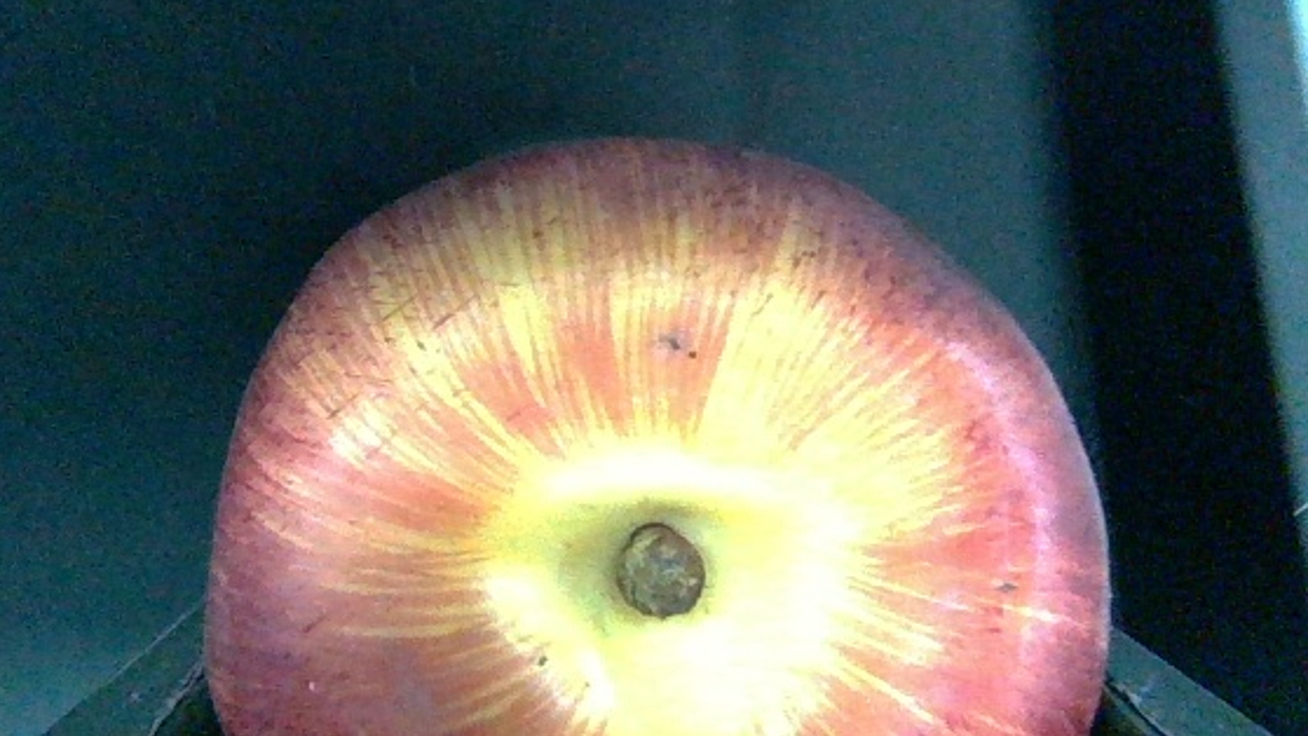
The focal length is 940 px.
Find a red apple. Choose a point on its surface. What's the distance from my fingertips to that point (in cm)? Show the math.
Where the fingertips would meet: at (631, 591), depth: about 10.0 cm
Red apple: at (657, 554), depth: about 6.7 cm
Ahead = object depth - fingertip depth = 6.7 - 10.0 = -3.3 cm
Right of the fingertips: about -0.1 cm
Down from the fingertips: about -1.0 cm
Total distance = sqrt(ahead^2 + right^2 + down^2) = sqrt((-3.3)^2 + (-0.1)^2 + (-1.0)^2) = 3.4 cm
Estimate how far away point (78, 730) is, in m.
0.070
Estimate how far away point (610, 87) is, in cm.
31.5
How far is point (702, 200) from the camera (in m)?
0.067
